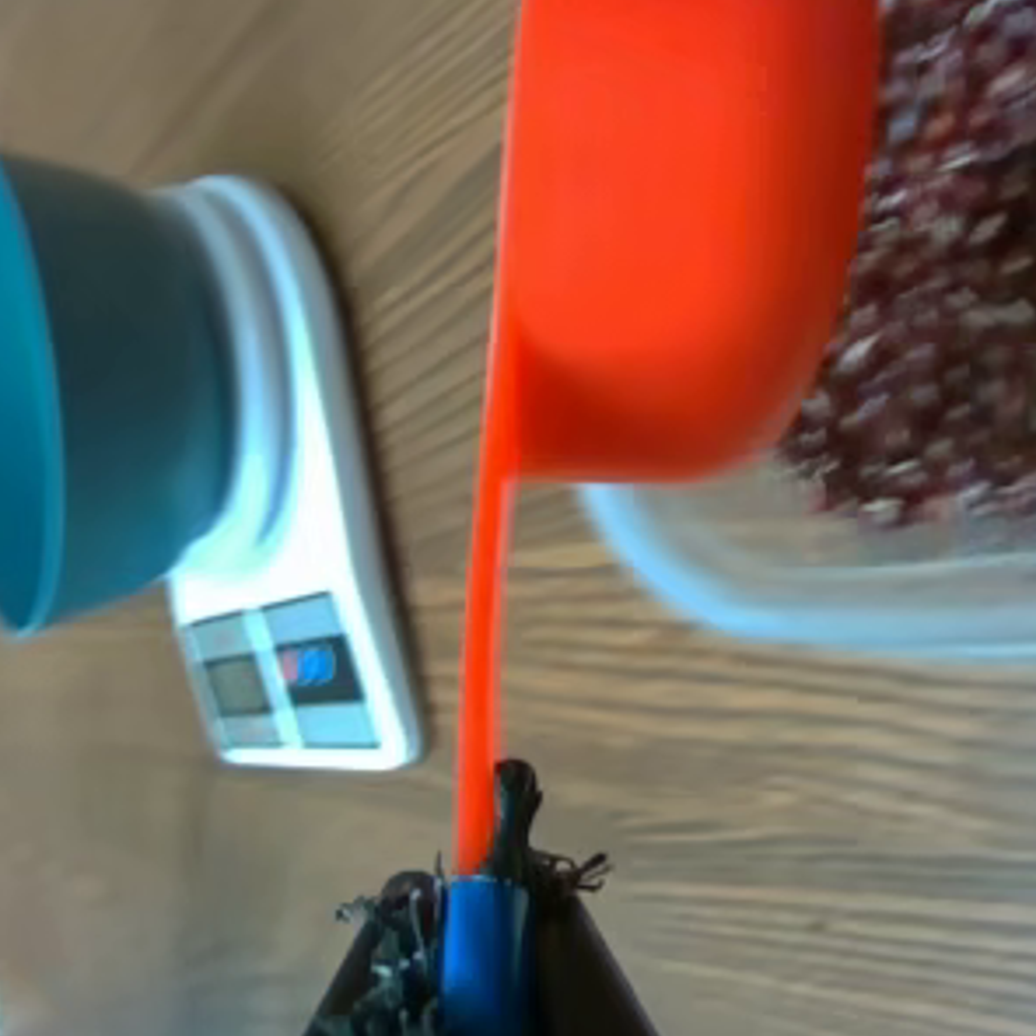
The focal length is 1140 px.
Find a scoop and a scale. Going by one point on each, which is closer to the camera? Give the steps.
Scoop: at (698, 47), depth ~ 9.7 cm
Scale: at (285, 600), depth ~ 40.1 cm
Depths: 9.7 < 40.1
Answer: scoop
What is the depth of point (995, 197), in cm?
17.1
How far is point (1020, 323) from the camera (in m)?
0.169
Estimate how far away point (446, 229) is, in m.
0.337
